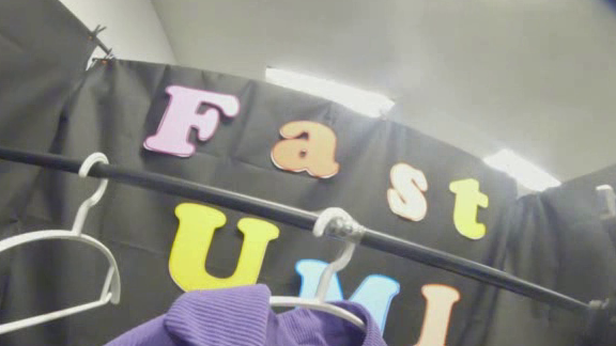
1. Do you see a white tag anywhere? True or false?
False
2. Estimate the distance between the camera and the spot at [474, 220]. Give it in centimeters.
115.8 cm
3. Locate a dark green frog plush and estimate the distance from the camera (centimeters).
No dark green frog plush in this image
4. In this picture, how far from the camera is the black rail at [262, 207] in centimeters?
33.1 cm
